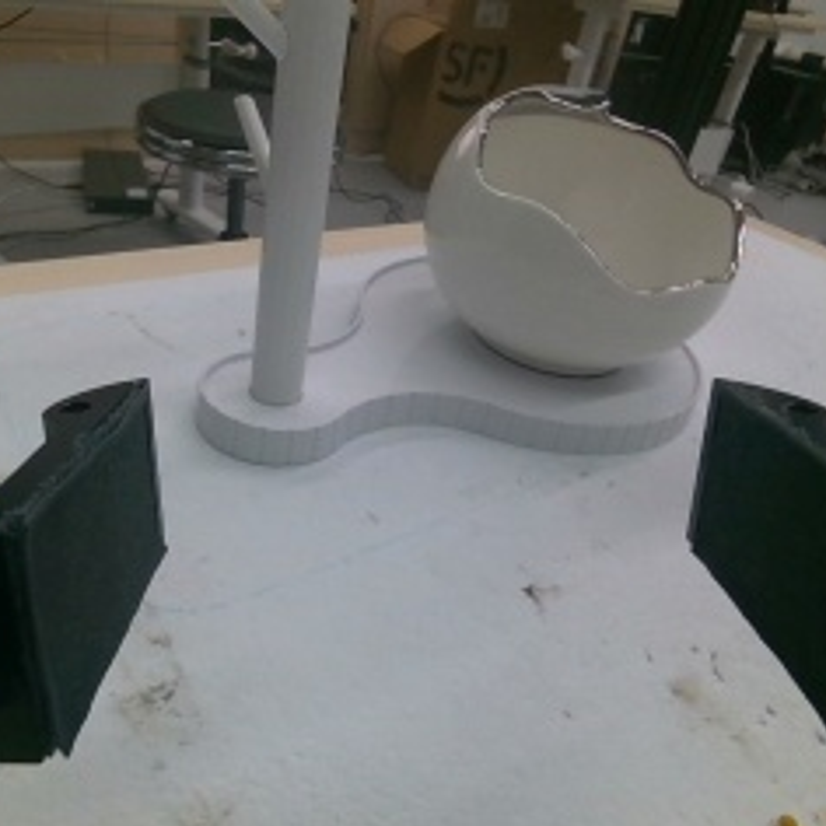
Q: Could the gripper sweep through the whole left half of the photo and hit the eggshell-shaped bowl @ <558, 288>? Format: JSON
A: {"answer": "no"}
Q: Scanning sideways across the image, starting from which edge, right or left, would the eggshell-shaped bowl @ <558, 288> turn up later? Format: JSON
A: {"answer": "left"}
